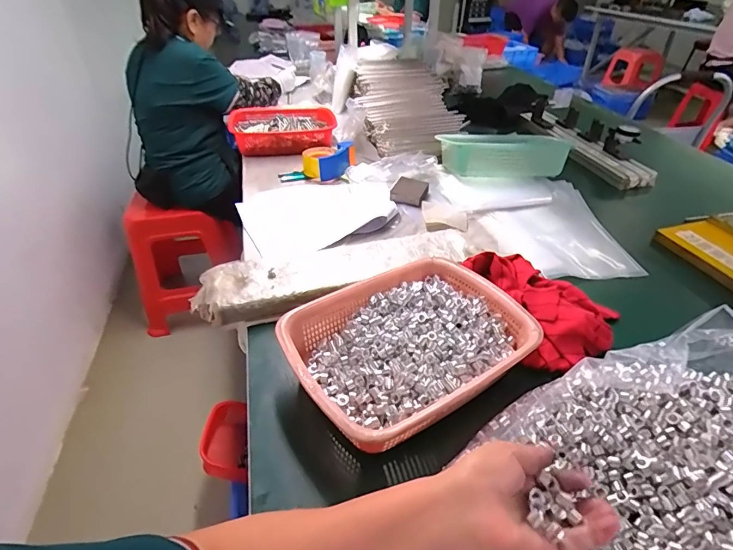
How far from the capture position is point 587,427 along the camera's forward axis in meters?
0.441

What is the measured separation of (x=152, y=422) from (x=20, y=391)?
1.547ft

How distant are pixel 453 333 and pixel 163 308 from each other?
128.3 centimetres

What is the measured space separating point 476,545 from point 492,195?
795mm

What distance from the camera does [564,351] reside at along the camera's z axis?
0.559m

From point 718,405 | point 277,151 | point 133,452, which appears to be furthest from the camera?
point 133,452

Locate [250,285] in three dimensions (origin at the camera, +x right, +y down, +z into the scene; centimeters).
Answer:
(-17.5, 1.5, 63.3)

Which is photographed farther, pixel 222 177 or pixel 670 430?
pixel 222 177

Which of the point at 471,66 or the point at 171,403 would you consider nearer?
the point at 471,66

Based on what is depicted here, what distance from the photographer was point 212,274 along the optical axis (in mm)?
648

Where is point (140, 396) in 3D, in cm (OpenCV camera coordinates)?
(-87.7, 47.0, 163.3)

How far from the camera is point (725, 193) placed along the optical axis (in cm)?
91.6

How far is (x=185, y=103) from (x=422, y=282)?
0.987 m

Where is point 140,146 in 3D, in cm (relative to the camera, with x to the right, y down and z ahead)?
(-73.3, -41.6, 136.7)

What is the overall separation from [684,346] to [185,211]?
1.330m

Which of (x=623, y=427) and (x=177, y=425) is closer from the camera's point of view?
(x=623, y=427)

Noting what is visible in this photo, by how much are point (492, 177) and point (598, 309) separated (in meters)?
0.434

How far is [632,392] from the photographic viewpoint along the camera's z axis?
46.7cm

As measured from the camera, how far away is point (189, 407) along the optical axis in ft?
5.539

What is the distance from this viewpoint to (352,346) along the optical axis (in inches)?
21.45

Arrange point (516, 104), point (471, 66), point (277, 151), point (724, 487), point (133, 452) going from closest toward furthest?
1. point (724, 487)
2. point (277, 151)
3. point (516, 104)
4. point (471, 66)
5. point (133, 452)

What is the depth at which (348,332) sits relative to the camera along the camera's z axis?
0.557 meters

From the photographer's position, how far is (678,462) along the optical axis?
41.5 centimetres
